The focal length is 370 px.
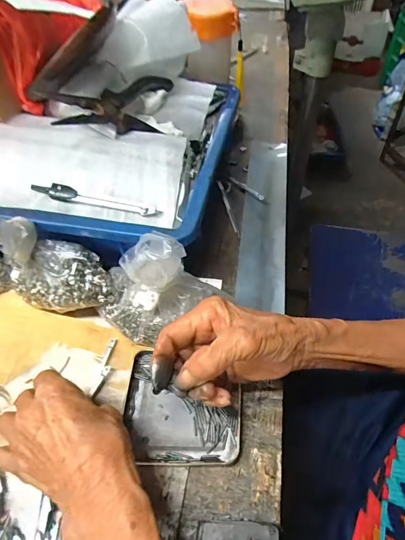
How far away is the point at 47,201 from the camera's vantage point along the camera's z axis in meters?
0.375

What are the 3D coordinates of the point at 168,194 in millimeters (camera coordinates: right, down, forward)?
(-28, -69, 367)

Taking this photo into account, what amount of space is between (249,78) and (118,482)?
0.673 m

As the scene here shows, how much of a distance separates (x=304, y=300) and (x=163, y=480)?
3.018 feet

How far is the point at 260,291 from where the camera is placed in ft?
1.269

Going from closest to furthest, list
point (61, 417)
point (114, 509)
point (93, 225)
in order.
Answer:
point (114, 509)
point (61, 417)
point (93, 225)

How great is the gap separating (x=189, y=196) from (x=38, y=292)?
16.6 centimetres

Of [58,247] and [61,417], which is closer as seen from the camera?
[61,417]

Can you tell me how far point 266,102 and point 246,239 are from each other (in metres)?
0.323

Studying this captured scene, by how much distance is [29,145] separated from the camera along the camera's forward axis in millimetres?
395

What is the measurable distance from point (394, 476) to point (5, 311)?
1.260 feet

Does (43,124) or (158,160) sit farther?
(43,124)

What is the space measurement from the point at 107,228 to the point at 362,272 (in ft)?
2.963

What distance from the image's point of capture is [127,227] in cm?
35.0

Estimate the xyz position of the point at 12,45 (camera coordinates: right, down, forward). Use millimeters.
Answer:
(-167, -201, 389)

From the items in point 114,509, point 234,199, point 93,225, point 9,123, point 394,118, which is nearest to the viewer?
point 114,509

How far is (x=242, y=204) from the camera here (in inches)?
18.62

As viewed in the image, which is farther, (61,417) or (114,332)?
(114,332)

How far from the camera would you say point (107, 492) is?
20.7 cm

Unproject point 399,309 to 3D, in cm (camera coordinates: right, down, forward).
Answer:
(56.3, 11.3, 97.8)

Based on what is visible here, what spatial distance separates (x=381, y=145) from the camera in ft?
6.317

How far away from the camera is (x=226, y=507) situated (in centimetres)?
26.3

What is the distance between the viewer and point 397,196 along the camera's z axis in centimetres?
142.5
